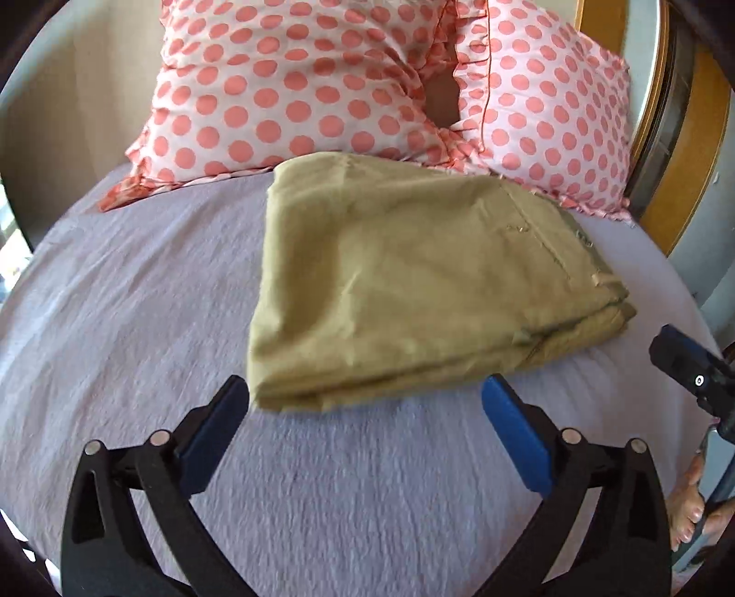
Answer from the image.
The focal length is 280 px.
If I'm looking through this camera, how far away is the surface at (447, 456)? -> Depth: 0.123 m.
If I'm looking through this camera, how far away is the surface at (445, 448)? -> Depth: 0.126 m.
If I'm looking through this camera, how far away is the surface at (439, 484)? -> Depth: 0.113 m.
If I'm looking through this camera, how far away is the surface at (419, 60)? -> Depth: 0.310 m.
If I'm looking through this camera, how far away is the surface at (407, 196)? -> Depth: 0.219 m.
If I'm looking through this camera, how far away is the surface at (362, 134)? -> Depth: 0.296 m.
